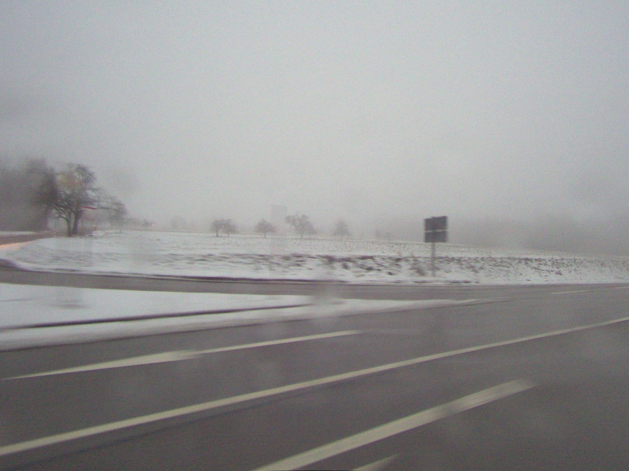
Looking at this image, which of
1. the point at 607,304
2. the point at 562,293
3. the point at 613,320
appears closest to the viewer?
the point at 613,320

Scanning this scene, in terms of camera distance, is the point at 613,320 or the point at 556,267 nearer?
the point at 613,320

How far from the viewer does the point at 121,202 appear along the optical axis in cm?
1951

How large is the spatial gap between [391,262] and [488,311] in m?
12.9

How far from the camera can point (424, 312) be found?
9.04m

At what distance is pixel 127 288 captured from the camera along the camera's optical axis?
981 centimetres

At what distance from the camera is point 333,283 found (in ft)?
53.1

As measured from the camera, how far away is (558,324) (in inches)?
312

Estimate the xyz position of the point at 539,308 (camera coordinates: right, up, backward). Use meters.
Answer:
(5.76, -1.81, -9.86)

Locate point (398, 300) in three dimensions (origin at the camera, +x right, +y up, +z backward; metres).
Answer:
(2.26, -1.68, -10.32)

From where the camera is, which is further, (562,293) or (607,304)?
(562,293)

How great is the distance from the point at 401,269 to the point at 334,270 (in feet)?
14.1

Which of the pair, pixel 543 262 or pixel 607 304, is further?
pixel 543 262

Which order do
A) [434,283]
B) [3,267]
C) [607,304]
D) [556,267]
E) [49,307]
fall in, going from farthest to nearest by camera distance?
[556,267] → [3,267] → [434,283] → [607,304] → [49,307]

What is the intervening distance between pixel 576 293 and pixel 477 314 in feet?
23.3

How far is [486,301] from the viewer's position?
11.2 meters

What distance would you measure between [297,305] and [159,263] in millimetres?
12635

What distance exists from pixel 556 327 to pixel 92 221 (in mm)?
19558

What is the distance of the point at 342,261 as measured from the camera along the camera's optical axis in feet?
69.4

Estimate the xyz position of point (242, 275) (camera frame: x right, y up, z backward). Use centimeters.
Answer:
(-299, -160, -1611)

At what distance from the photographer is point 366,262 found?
71.0 ft

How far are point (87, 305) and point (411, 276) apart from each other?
529 inches

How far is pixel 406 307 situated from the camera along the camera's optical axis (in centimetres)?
975
